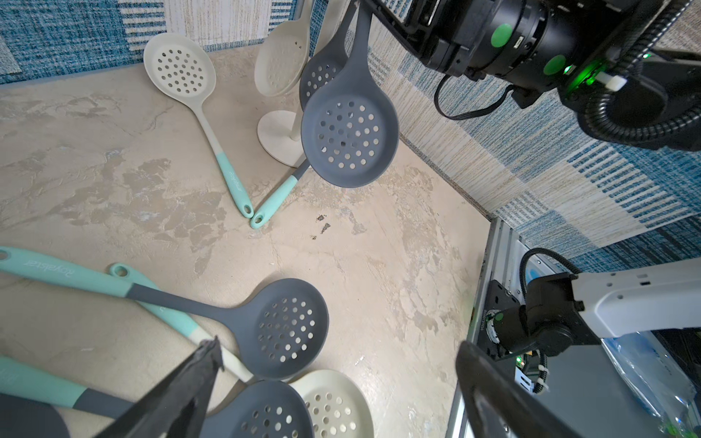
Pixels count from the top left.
### Report the depth value at the grey skimmer near [348, 141]. Tell me briefly.
About 26.7 cm from the camera.

### Could you estimate how far the point at [428, 120] is from the camera? Tell me briefly.
63.0 cm from the camera.

### How far from the camera would you say the point at [482, 237] is? Tell me briefly.
I'd estimate 57.2 cm.

### what is distance of the point at [231, 204] to the camera
Tell me briefly.
About 35.7 cm from the camera.

